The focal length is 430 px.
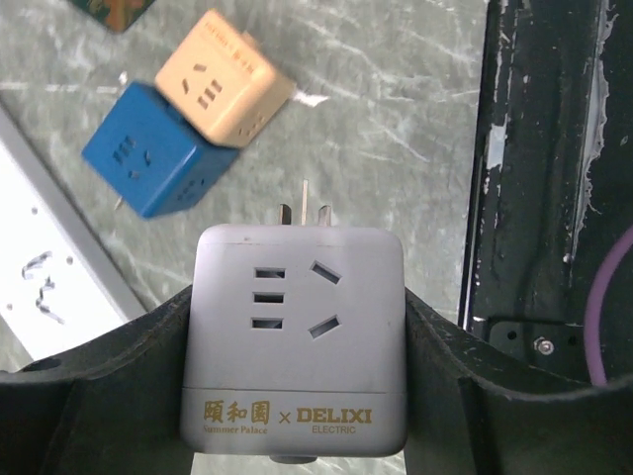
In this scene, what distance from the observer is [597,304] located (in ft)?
0.93

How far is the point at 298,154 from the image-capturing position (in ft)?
1.00

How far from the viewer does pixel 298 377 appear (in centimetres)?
10.1

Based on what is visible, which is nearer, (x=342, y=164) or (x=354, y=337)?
(x=354, y=337)

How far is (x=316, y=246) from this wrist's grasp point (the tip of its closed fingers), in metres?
0.04

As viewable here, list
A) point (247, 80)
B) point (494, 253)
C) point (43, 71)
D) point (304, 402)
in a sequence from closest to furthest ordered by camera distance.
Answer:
point (304, 402) → point (247, 80) → point (494, 253) → point (43, 71)

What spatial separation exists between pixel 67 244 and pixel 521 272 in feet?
1.03

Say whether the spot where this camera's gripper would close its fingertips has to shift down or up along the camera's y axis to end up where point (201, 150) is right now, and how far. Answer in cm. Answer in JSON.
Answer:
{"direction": "up", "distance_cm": 6.9}

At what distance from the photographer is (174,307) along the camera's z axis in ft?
0.37

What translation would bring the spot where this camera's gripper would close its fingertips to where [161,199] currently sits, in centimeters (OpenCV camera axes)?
(-8.9, -4.1, 10.8)

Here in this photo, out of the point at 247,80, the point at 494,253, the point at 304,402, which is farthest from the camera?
the point at 494,253

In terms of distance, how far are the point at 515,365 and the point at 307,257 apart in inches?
2.12

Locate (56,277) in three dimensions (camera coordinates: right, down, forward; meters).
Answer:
(-0.181, 0.028, 0.298)

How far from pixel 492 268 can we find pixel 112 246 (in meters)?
0.28

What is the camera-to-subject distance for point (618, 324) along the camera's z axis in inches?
11.18

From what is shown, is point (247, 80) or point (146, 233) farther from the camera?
point (146, 233)

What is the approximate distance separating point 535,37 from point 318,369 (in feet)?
0.93

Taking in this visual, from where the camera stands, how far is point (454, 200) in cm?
29.5

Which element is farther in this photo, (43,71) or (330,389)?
(43,71)

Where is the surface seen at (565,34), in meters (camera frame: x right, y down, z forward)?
(0.164, -0.134, 0.277)

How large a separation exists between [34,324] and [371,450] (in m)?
0.30

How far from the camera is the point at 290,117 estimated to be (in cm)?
30.3

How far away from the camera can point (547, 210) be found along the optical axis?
286 millimetres

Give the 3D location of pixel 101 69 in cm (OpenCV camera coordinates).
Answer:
(-15.8, -12.4, 31.5)

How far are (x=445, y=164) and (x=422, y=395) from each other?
22.3cm

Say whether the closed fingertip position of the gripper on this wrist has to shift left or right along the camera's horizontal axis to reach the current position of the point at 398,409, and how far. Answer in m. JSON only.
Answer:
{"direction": "right", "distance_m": 0.023}

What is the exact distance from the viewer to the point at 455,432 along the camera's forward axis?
0.07 m
